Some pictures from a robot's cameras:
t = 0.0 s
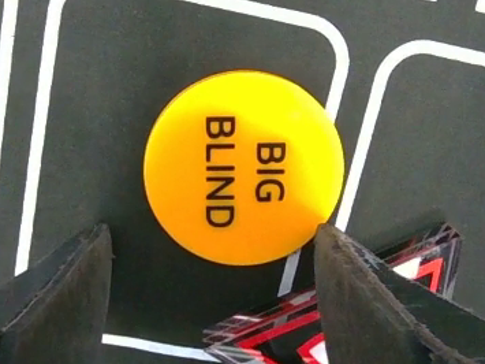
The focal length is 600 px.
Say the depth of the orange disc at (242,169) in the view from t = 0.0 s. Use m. 0.139 meters
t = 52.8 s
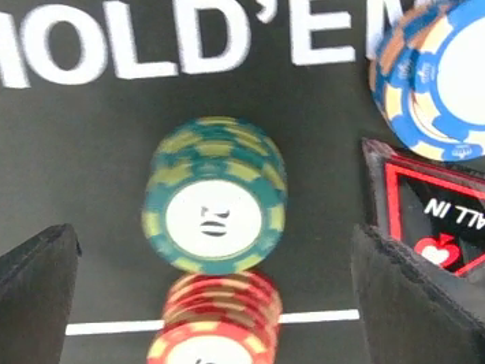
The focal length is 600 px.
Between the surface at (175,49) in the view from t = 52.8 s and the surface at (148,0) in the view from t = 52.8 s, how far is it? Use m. 0.015 meters
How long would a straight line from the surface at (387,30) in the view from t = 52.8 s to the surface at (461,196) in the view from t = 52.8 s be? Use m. 0.056 meters
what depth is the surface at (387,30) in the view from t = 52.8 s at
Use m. 0.161 meters
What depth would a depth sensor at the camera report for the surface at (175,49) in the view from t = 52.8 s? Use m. 0.163 meters
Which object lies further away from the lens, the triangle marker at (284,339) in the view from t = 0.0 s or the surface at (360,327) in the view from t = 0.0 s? the triangle marker at (284,339) in the view from t = 0.0 s
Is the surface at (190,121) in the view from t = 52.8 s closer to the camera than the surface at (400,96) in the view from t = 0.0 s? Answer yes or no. no
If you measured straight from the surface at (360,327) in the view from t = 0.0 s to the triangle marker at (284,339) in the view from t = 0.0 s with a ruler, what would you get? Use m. 0.051 meters
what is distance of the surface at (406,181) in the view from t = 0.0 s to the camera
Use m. 0.152 meters
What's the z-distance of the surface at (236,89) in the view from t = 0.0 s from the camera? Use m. 0.135 meters
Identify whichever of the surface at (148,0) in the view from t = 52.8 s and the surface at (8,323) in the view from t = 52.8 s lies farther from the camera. the surface at (148,0) in the view from t = 52.8 s
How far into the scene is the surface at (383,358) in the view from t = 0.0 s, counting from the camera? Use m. 0.089 meters
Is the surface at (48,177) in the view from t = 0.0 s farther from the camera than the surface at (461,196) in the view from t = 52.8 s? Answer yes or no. no
